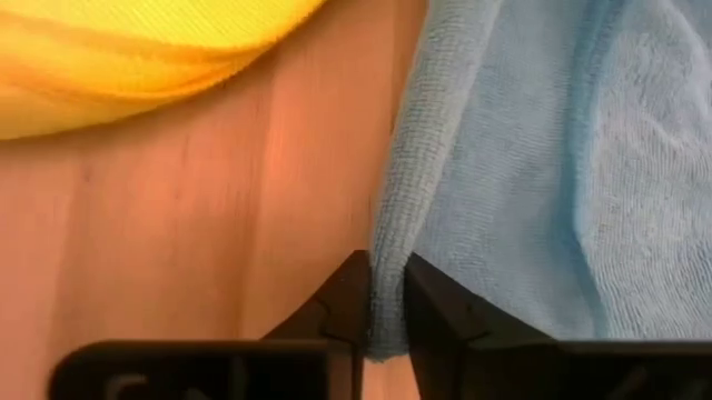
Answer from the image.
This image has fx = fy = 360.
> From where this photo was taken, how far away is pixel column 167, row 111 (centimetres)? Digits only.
10.9
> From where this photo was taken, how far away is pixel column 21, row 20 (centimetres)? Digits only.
8.9
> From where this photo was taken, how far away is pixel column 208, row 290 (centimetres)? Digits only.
10.6
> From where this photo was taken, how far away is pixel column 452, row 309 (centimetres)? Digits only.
6.9
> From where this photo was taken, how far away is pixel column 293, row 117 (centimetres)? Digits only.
12.1
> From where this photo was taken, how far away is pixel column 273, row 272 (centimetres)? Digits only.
11.2
